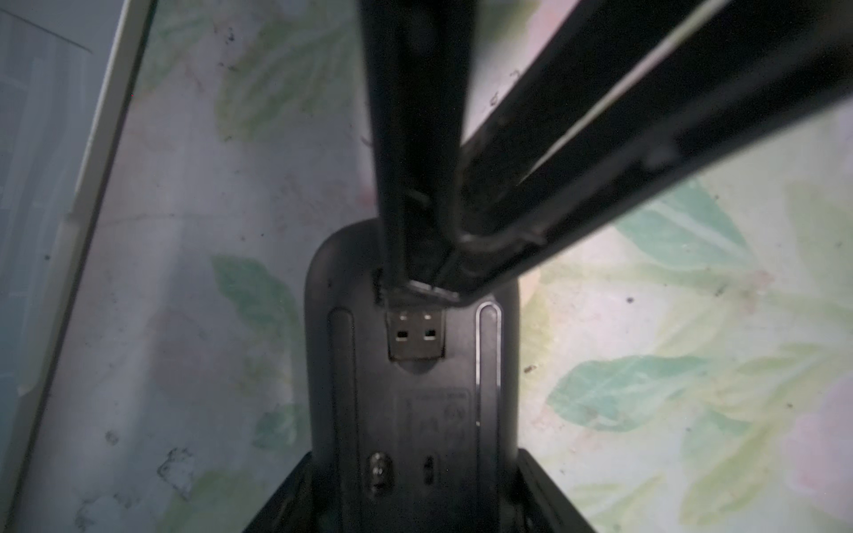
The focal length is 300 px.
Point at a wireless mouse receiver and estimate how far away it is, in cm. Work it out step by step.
Location: (416, 334)
Opposite edges: (392, 336), (444, 334)
Apparent size = √((444 − 392)² + (336 − 334)²) = 52 px
Actual size ≈ 1.2 cm
Depth = focal length × actual size ÷ apparent size = 300 × 1.2 ÷ 52 = 6.9 cm
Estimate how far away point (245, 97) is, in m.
0.088
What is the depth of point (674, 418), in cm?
9.4
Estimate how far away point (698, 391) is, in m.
0.093
